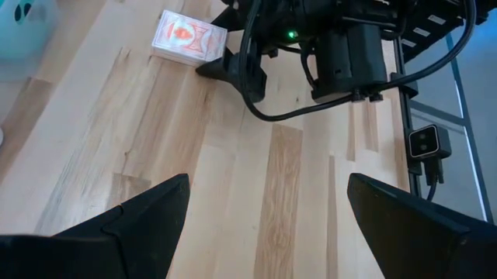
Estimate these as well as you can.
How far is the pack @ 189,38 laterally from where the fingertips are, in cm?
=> I'd say 9.5 cm to the left.
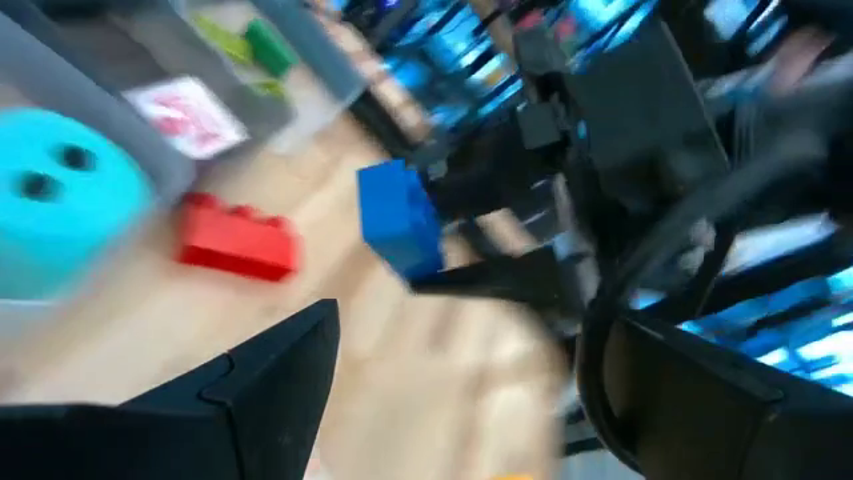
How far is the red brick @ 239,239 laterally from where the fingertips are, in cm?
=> I'd say 16.6 cm to the left.
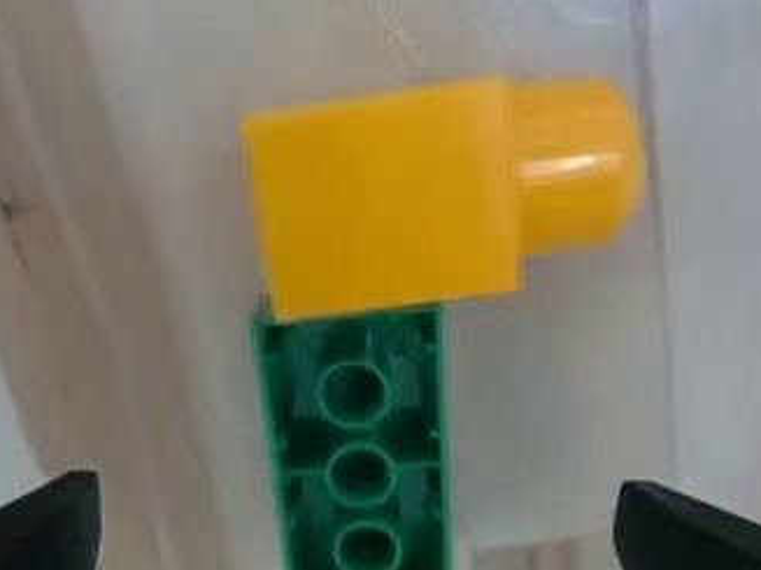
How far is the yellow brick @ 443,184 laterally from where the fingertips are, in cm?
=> I'd say 1.1 cm to the right.
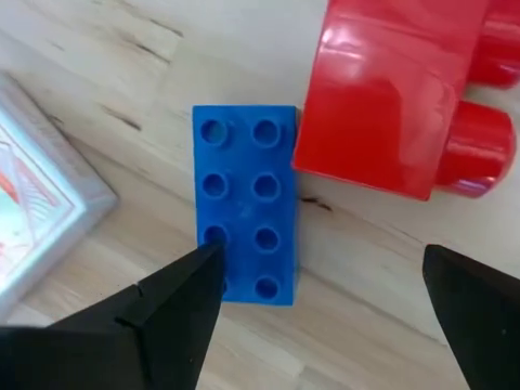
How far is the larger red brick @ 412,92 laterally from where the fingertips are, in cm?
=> I'd say 1.8 cm to the right.
